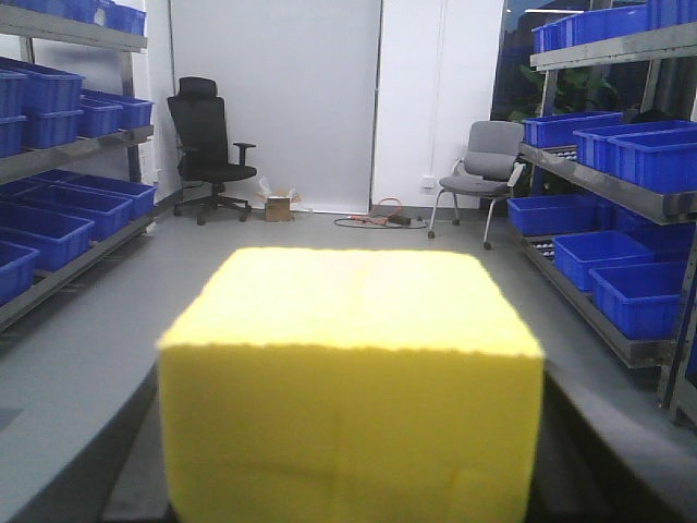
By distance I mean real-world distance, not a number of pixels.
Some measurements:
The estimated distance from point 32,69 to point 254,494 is 275 cm.
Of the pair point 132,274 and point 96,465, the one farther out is point 132,274.
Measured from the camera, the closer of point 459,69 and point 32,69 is point 32,69.
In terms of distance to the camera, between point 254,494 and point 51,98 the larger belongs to point 51,98.
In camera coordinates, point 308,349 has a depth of 7 cm.
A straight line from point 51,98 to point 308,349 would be 255 cm long.
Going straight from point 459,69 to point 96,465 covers 412 cm.
